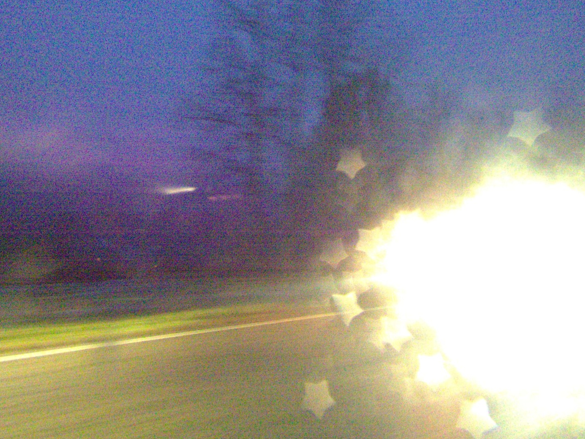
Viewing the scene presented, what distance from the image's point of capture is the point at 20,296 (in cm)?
983

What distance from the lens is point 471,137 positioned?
49.5 meters

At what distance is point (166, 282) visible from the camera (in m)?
11.6

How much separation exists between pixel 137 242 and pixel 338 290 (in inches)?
931

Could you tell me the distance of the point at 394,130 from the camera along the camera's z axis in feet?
50.7

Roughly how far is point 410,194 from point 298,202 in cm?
2904

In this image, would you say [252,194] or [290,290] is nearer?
[290,290]

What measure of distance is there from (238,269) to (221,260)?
1.57 meters

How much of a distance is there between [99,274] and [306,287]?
895 centimetres

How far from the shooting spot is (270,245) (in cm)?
2047

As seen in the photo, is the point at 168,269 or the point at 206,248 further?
the point at 206,248

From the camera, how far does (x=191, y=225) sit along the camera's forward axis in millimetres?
18982

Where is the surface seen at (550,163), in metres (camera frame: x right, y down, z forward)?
(37.69, -7.82, 57.95)

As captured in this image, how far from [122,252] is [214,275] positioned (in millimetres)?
4550

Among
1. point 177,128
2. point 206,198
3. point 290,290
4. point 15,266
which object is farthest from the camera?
point 206,198

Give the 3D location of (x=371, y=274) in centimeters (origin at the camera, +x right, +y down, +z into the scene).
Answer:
(253, 166, 1278)

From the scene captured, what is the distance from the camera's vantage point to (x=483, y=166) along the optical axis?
50.8 m

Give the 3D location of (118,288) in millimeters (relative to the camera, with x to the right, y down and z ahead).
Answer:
(-4594, 1755, 10734)

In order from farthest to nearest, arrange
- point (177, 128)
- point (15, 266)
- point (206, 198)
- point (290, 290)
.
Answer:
1. point (206, 198)
2. point (177, 128)
3. point (15, 266)
4. point (290, 290)

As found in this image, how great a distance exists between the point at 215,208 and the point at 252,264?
378cm

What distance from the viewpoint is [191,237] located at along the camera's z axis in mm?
18825

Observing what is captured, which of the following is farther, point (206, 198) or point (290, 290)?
point (206, 198)

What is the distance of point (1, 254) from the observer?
14.6 metres
